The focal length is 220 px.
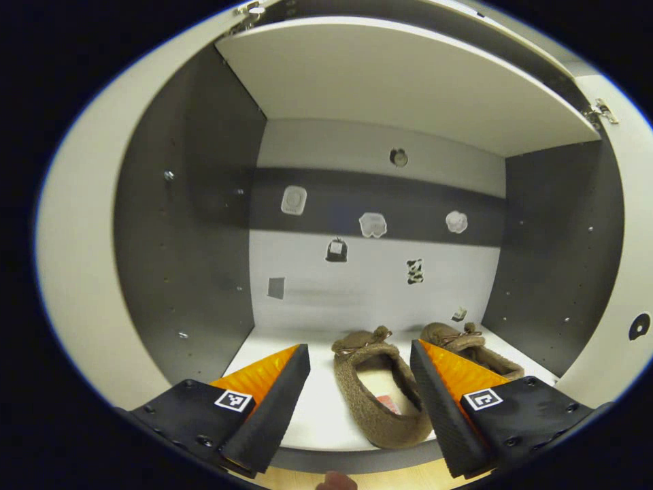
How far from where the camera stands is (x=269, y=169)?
0.338 meters

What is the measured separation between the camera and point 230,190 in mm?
267

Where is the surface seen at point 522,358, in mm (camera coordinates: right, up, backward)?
(354, -247, -227)

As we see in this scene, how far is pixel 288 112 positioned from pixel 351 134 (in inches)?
4.62

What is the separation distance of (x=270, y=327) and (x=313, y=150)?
1.244 ft

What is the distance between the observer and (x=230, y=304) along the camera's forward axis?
29.3 centimetres

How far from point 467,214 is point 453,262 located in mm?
110

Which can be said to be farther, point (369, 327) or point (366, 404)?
point (369, 327)

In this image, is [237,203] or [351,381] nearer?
[351,381]

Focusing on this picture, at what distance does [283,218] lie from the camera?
1.169ft

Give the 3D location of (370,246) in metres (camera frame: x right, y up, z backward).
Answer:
(0.074, -0.002, -0.365)

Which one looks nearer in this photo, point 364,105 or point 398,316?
point 364,105

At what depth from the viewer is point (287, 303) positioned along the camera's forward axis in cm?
38.7

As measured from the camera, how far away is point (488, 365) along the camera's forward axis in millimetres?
179

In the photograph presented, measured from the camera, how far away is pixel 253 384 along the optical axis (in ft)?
0.285

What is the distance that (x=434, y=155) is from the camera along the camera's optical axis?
32.7cm

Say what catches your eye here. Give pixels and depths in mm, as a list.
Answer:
- back wall [366, 286]: 379 mm

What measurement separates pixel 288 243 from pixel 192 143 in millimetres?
244
